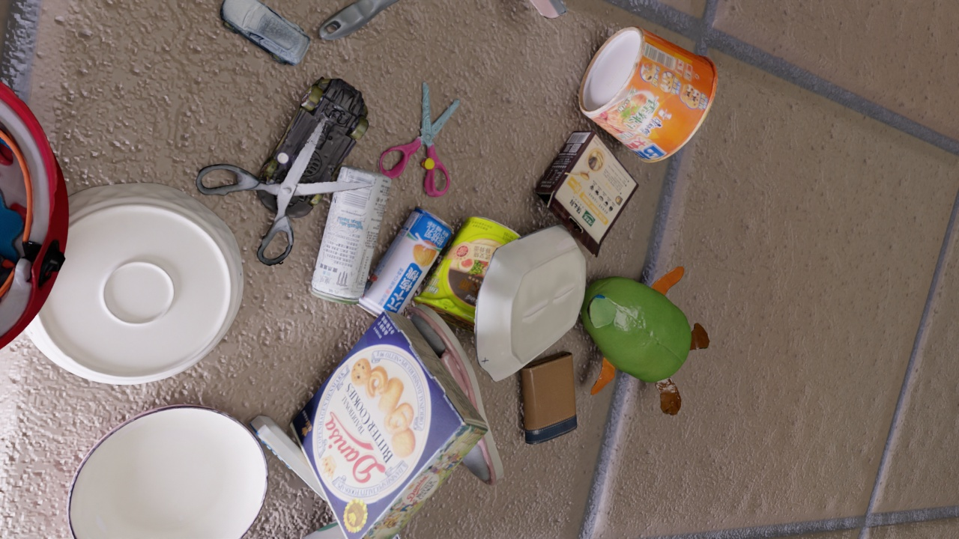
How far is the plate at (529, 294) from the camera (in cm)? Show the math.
Edge pixels: (560, 226), (495, 381)
Physical span across the view ~ 20.5 cm
Span in pixels = sqrt((560 - 495)**2 + (381 - 226)**2) = 168 px
Focal length ~ 690 px
Depth = focal length * physical span / span in pixels = 690 * 20.5 / 168 = 84.2 cm
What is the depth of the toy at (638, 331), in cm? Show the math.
Edge pixels: (674, 268), (674, 415)
Physical span across the view ~ 21.1 cm
Span in pixels = 415 - 268 = 147 px
Depth = focal length * physical span / span in pixels = 690 * 21.1 / 147 = 99.0 cm
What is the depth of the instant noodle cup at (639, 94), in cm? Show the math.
Edge pixels: (596, 51), (699, 128)
Physical span across the view ~ 16.2 cm
Span in pixels = sqrt((699 - 596)**2 + (128 - 51)**2) = 129 px
Depth = focal length * physical span / span in pixels = 690 * 16.2 / 129 = 86.7 cm
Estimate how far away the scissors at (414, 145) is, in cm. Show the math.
Edge pixels: (428, 85), (382, 174)
Physical span across the view ~ 11.6 cm
Span in pixels = sqrt((428 - 382)**2 + (174 - 85)**2) = 100 px
Depth = focal length * physical span / span in pixels = 690 * 11.6 / 100 = 80.0 cm
